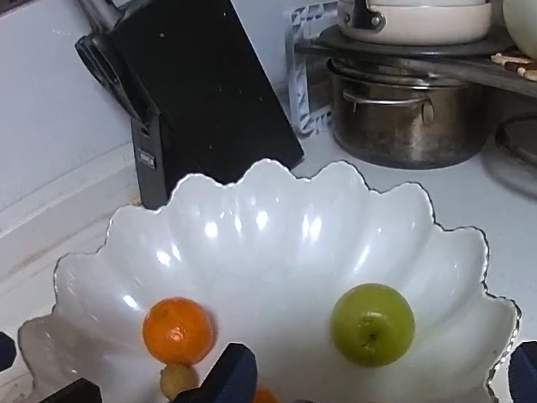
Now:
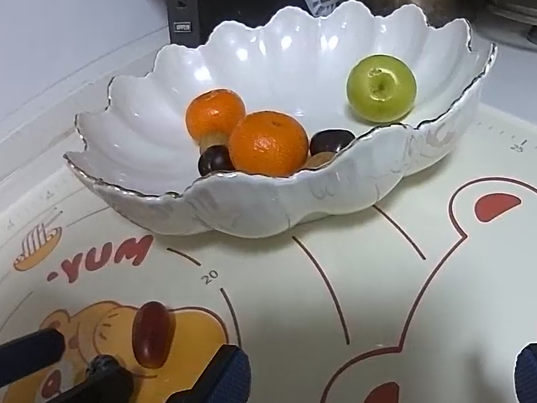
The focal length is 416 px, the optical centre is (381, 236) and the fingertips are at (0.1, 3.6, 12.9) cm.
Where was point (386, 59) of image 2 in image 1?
[380, 292]
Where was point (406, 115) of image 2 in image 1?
[400, 356]
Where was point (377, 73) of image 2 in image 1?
[369, 321]
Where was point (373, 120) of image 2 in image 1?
[361, 365]
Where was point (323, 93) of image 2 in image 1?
[304, 291]
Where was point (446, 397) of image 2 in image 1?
out of view
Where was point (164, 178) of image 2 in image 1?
[120, 392]
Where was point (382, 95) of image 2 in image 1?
[374, 345]
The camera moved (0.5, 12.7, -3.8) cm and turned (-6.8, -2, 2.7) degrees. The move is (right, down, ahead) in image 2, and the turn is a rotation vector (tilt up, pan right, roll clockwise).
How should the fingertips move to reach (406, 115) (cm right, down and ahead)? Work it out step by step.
Same point in image 1: (400, 356)
Lens distortion: small
Without the rotation = (400, 356) rotated by (6.8, 2, -2.7) degrees = (418, 303)
Shift in y = 303 - 115 = 188 px
Pixels from centre = 303 - 236 = 67 px
Depth = (focal length * move down - pixels from centre * move ahead) / shift = (416 * 12.7 - 67 * (-3.8)) / 188 = (5283.2 - (-254.6)) / 188 = 5537.8 / 188 = 29.5 cm
Right of the camera: about 1.8 cm
Down from the camera: about -8.8 cm
From the fingertips = (right, down, depth) - fingertips = (1.8, -8.8, 29.5) - (0.1, 3.6, 12.9) = (1.7, -12.4, 16.6) cm
Between the fingers? no
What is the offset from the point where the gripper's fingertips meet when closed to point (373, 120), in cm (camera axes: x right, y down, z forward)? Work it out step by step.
Same point in image 1: (361, 365)
Lens distortion: small
Without the rotation = (361, 365) rotated by (6.8, 2, -2.7) degrees = (381, 313)
Shift in y = 313 - 120 = 193 px
Pixels from centre = 313 - 236 = 77 px
Depth = (focal length * move down - pixels from centre * move ahead) / shift = (416 * 12.7 - 77 * (-3.8)) / 193 = (5283.2 - (-292.6)) / 193 = 5575.8 / 193 = 28.9 cm
Right of the camera: about -0.6 cm
Down from the camera: about -8.3 cm
From the fingertips = (right, down, depth) - fingertips = (-0.6, -8.3, 28.9) - (0.1, 3.6, 12.9) = (-0.7, -11.9, 16.0) cm
Between the fingers? no
